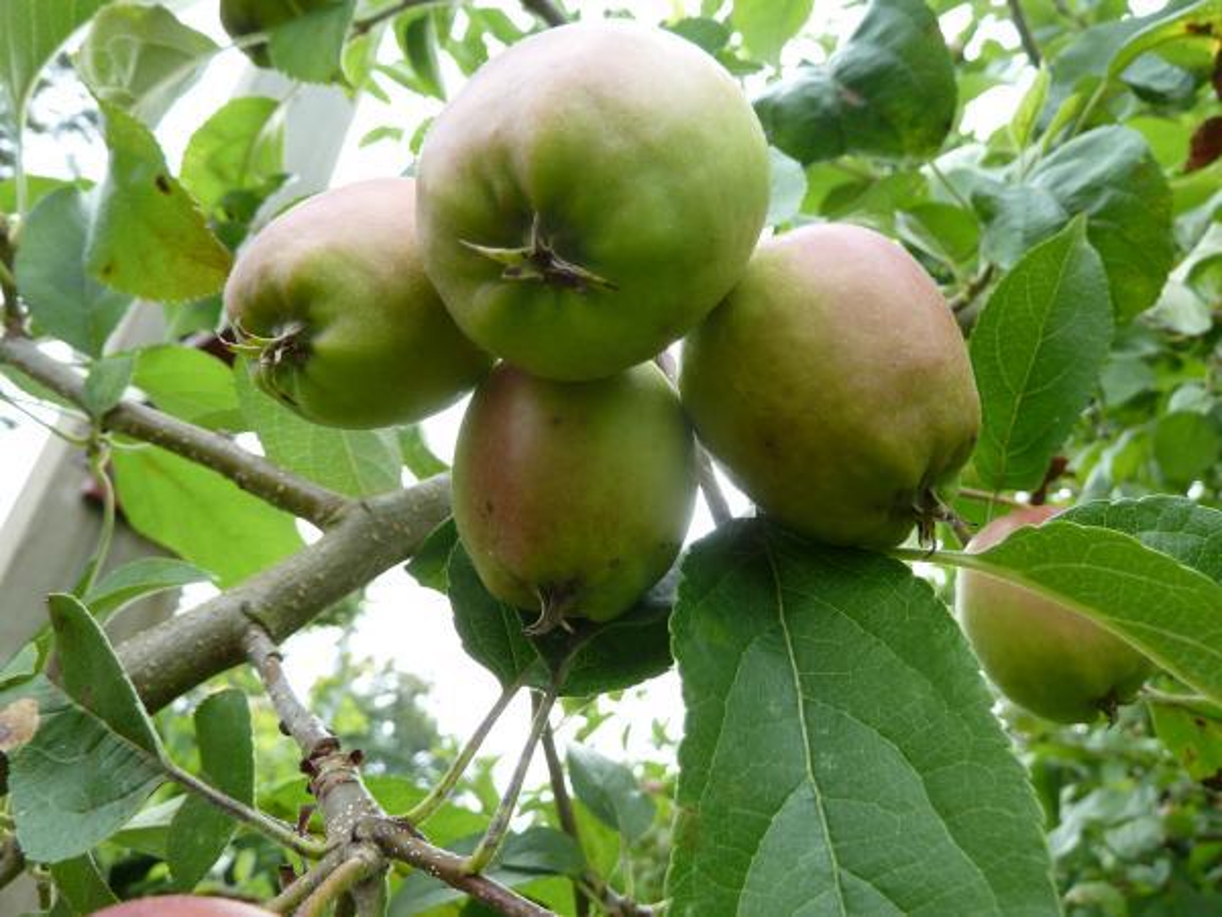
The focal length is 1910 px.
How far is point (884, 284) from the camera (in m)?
0.368
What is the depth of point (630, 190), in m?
0.331
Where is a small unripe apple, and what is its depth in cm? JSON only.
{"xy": [1043, 640], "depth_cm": 44.2}
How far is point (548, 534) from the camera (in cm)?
36.1
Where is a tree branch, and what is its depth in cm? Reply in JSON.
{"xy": [286, 594], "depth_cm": 46.5}
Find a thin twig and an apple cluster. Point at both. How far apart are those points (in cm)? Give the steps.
Thin twig: at (514, 787), depth ≈ 36.9 cm
Apple cluster: at (587, 308), depth ≈ 33.7 cm
Gap in the image plane ≈ 9.1 cm
Depth gap = 36.9 − 33.7 = 3.2 cm
Distance = √(gap in the image plane² + depth gap²) = √(9.1² + 3.2²) = 9.6 cm
